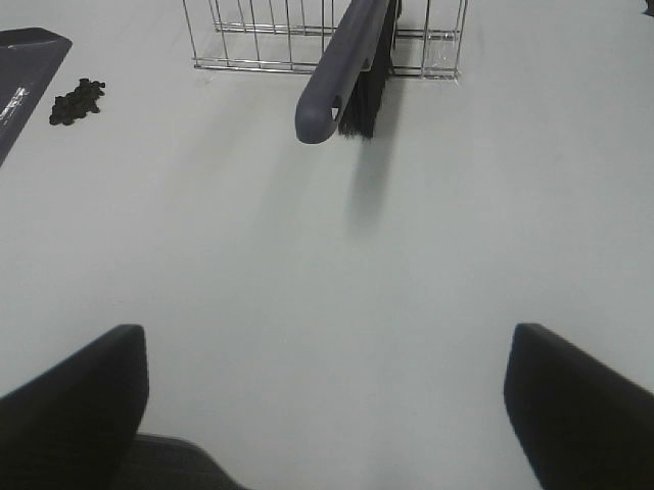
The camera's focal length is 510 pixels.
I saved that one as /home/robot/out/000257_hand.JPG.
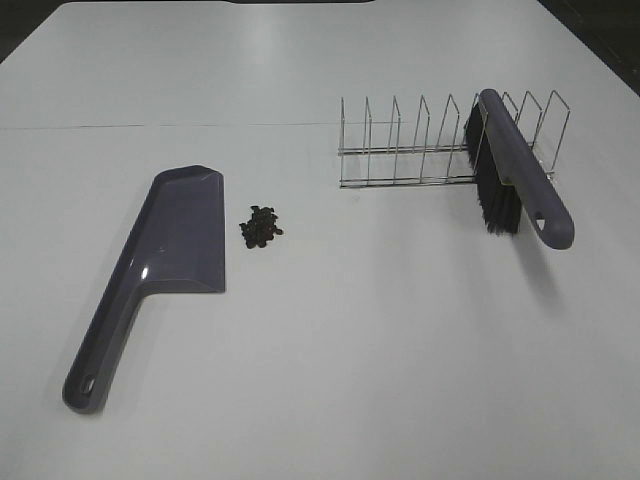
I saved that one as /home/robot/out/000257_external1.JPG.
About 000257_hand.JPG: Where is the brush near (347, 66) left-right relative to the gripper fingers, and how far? Around 2.1 cm right.
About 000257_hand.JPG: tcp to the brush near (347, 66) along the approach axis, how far About 28.5 cm.
